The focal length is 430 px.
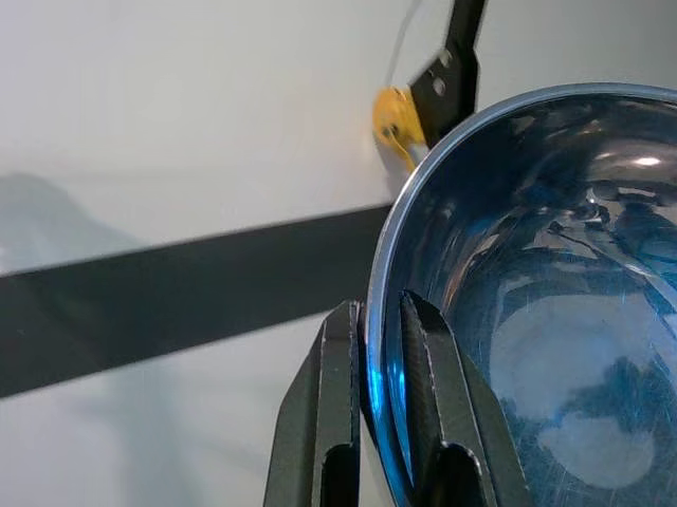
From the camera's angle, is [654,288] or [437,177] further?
[654,288]

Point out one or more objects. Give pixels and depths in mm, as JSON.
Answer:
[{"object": "bowl", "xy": [550, 350], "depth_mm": 140}]

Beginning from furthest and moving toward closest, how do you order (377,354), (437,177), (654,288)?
(654,288) → (437,177) → (377,354)

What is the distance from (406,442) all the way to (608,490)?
0.083 metres

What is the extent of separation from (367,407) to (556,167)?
10.6 centimetres

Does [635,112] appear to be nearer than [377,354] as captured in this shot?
No

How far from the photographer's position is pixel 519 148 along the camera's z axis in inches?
5.10

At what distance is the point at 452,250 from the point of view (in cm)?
13.7

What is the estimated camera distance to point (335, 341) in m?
0.084

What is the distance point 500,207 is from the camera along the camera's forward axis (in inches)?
5.59

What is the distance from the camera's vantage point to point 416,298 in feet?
0.317

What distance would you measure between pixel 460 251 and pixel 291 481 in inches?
3.70

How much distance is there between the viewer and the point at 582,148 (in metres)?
0.140

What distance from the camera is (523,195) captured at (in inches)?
5.67

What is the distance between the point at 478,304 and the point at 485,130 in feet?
0.196

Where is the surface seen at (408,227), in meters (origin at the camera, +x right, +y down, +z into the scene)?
(0.017, -0.006, 0.109)

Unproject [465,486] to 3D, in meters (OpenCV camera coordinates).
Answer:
(0.019, 0.036, 0.065)

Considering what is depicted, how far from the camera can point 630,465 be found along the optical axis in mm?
131
